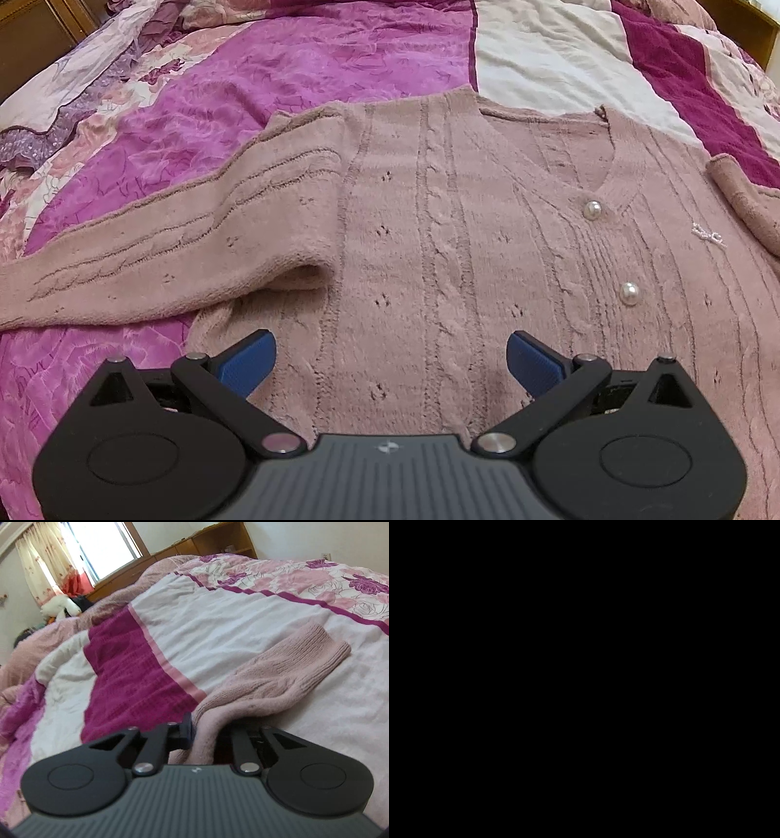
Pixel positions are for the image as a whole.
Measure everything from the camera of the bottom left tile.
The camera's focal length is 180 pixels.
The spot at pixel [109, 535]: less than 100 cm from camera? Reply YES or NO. NO.
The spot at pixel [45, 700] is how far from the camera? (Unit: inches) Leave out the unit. 18.1
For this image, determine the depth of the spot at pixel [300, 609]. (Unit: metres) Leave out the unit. 0.206
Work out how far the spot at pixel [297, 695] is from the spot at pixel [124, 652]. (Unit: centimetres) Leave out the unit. 36.9
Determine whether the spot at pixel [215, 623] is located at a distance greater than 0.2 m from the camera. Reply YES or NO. YES.
